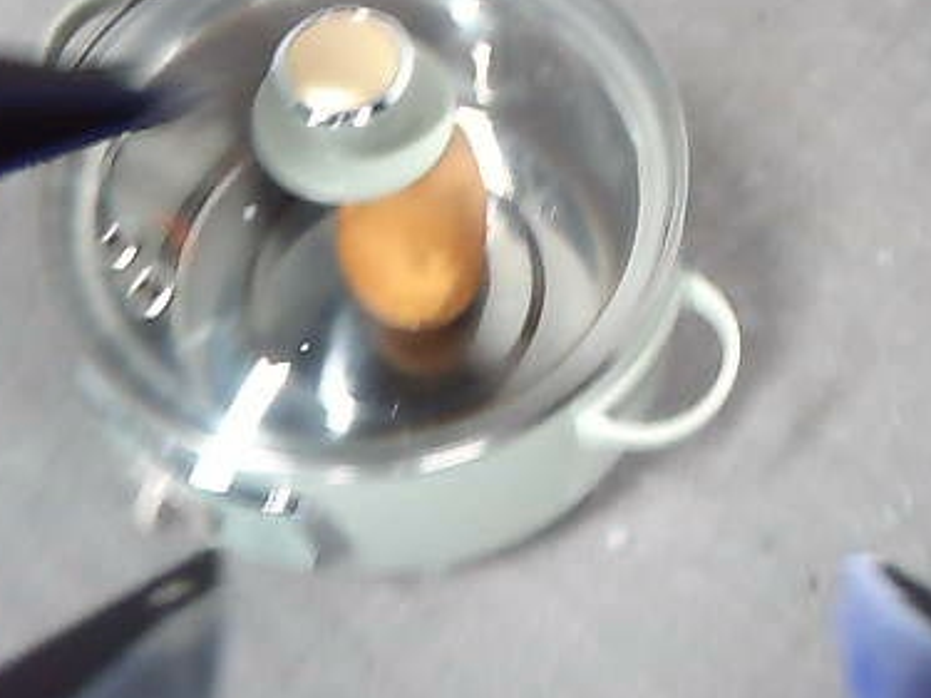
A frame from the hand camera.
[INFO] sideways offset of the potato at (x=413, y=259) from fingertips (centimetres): left 5
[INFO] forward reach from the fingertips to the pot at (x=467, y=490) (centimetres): 24
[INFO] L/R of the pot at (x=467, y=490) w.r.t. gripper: left
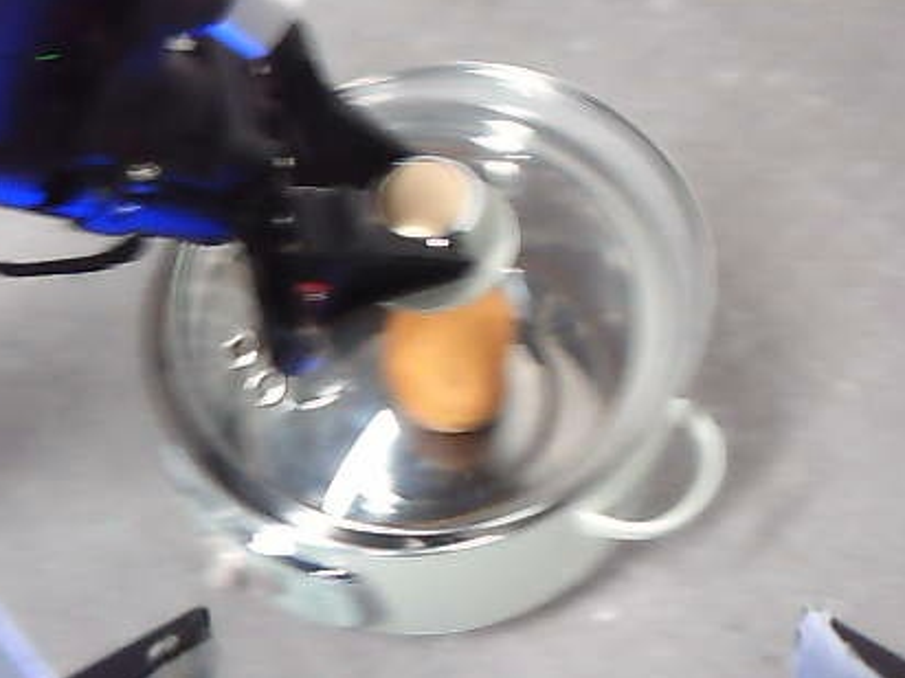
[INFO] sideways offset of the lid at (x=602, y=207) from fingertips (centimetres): right 4
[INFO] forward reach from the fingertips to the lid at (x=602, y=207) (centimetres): 36
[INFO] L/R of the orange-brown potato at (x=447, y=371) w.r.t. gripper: left
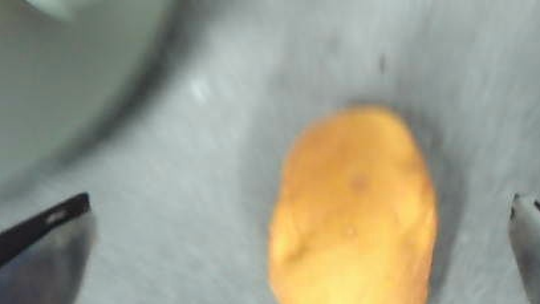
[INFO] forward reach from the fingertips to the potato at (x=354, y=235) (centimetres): 6
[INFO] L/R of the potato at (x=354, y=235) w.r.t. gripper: right
